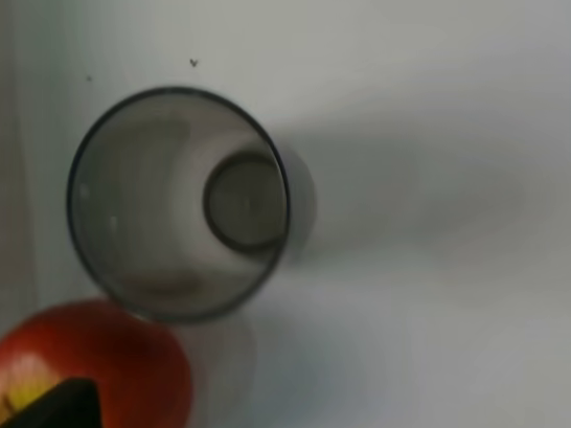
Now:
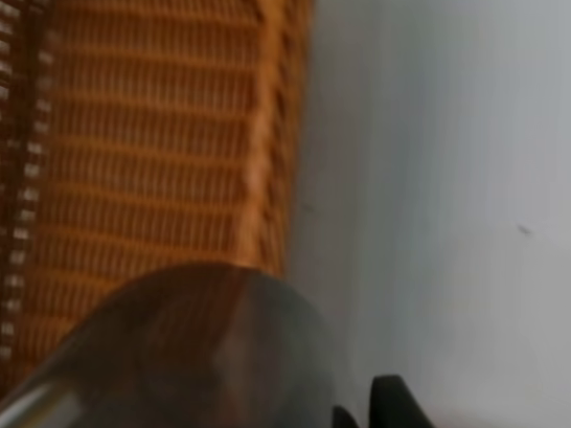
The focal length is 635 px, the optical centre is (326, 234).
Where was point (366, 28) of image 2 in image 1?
out of view
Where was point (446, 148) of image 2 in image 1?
[129, 9]
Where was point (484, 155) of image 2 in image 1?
[171, 9]
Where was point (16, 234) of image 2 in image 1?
out of view
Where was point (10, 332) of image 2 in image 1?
out of view
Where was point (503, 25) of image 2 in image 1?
out of view
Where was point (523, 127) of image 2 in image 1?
out of view
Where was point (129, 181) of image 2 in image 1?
out of view
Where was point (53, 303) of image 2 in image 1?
out of view
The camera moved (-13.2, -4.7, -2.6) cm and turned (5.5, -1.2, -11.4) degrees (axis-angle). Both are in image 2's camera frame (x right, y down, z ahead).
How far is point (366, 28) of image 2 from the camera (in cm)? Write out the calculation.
In image 1: out of view, so can't triangulate
Estimated depth: about 35.4 cm
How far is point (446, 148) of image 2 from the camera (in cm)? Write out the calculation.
In image 1: (129, 9)
Lens distortion: small
With the camera's turn undone = (129, 9) rotated by (-5.5, 1.2, 11.4) degrees = (190, 45)
Parallax in x = 190 - 446 = -256 px
Pixels from centre = 190 - 326 = -136 px
Depth = (focal length * move right - pixels from centre * move ahead) / parallax = (635 * (-13.2) - (-136) * (-2.6)) / (-256) = (-8382 - 353.6) / (-256) = -8735.6 / (-256) = 34.1 cm
